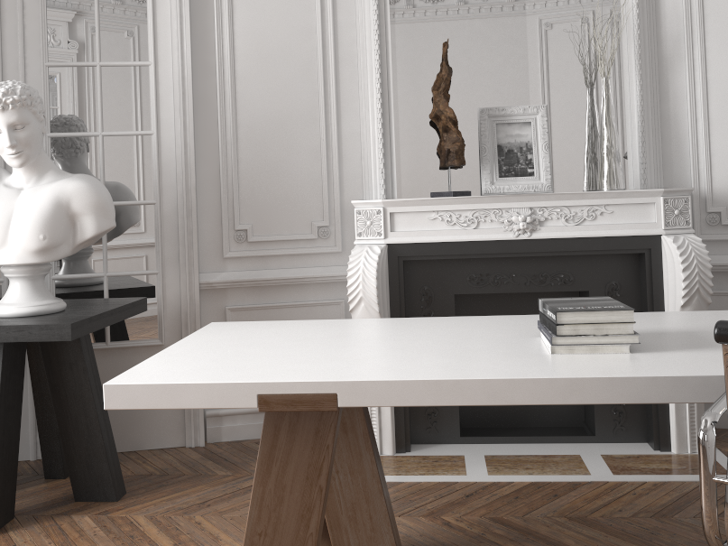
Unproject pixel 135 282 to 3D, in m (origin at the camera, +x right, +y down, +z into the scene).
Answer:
(-1.09, 0.04, 3.80)

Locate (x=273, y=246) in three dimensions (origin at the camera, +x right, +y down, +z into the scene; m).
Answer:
(-0.45, -0.13, 3.96)

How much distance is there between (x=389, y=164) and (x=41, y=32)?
1.77 metres

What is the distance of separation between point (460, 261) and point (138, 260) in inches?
59.9

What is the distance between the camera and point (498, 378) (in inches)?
69.6

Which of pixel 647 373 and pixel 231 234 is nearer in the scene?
pixel 647 373

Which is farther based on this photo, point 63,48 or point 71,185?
point 63,48

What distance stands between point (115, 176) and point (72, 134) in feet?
0.91

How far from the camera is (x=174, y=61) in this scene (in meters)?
3.72

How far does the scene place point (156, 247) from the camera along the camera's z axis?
149 inches

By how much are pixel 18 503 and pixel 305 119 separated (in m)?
2.10

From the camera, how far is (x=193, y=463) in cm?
366

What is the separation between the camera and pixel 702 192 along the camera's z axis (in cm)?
383

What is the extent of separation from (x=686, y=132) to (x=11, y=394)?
10.5 feet

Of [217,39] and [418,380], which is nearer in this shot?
[418,380]

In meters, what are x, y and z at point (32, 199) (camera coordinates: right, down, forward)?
(-1.29, -0.28, 3.07)

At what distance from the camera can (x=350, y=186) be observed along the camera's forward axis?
4007 millimetres

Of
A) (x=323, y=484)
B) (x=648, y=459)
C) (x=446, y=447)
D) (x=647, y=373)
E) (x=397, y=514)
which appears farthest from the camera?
(x=446, y=447)

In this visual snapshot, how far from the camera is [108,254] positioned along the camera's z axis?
12.4ft

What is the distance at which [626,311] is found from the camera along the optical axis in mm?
1972

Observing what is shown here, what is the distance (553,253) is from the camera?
3.56 metres

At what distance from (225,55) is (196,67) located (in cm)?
16

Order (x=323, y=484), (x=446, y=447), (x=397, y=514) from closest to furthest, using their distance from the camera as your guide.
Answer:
(x=323, y=484) < (x=397, y=514) < (x=446, y=447)
